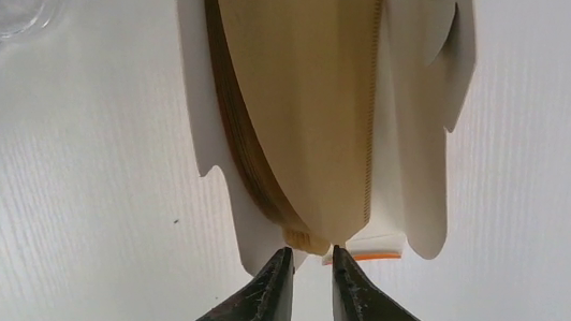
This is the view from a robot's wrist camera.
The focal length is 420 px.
Which way, and how far, should the hand shift sideways to be centered on the orange-and-white cardboard box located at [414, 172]? Round it. Answer in a sentence. Answer: Compared with the fingertips, the orange-and-white cardboard box sits off to the side by 5 centimetres to the right.
How much more forward travel do the fingers need to be level with the orange-and-white cardboard box? Round it. Answer in a sentence. Answer: The axial distance from the jaws to the orange-and-white cardboard box is 7 centimetres.
